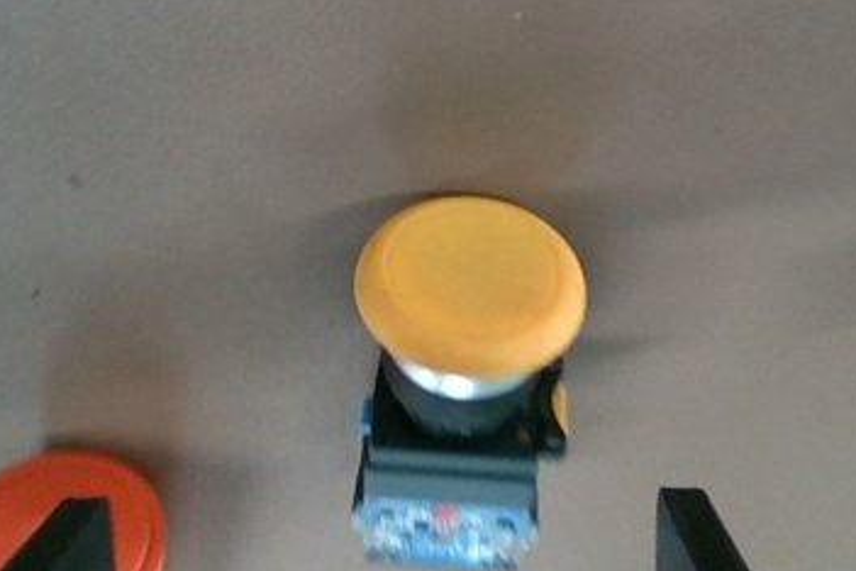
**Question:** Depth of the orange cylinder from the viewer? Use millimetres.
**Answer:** ~206mm

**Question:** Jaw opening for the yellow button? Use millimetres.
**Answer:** ~38mm

